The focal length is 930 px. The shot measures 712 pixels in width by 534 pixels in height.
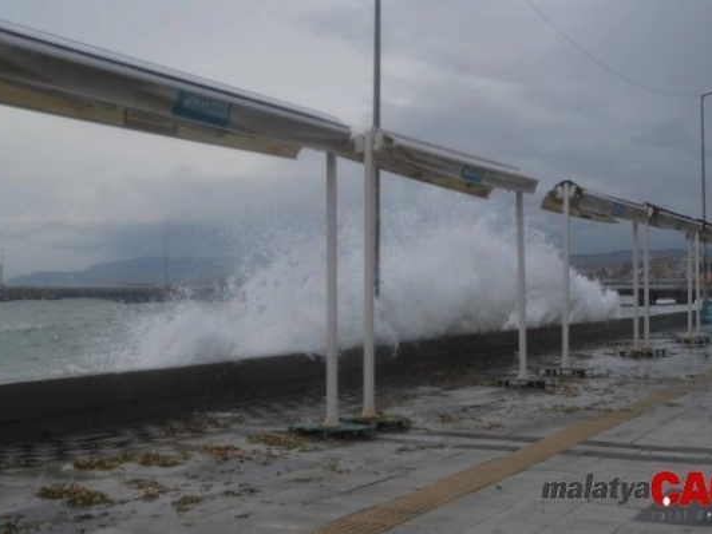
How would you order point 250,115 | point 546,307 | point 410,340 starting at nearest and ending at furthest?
1. point 250,115
2. point 410,340
3. point 546,307

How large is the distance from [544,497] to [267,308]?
13.2 meters

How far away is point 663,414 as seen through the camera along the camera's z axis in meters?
10.4

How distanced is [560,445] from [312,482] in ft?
8.51

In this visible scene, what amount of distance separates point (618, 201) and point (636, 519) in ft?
36.8

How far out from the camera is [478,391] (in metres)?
13.0

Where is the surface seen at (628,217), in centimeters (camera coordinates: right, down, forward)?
(498, -91, 1707)

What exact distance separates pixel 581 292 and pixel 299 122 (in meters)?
28.0

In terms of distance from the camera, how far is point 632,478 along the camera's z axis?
6.80 meters

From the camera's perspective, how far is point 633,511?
5.81m

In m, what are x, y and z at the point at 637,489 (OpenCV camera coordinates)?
(1.94, 1.53, 6.43)

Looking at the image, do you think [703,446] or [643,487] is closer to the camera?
[643,487]

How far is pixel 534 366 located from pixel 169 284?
63.5 ft

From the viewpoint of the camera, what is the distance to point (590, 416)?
10207mm

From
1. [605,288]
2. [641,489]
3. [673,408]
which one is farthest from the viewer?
[605,288]

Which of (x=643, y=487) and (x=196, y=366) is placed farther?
(x=196, y=366)

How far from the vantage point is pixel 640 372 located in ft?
51.0

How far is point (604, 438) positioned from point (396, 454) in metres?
2.08

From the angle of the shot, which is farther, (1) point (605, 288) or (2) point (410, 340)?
(1) point (605, 288)

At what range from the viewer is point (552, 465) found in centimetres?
742

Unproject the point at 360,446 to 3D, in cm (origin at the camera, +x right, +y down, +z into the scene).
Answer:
(4, 163, 848)

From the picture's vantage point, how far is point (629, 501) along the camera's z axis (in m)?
6.09

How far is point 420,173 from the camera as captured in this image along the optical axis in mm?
10618
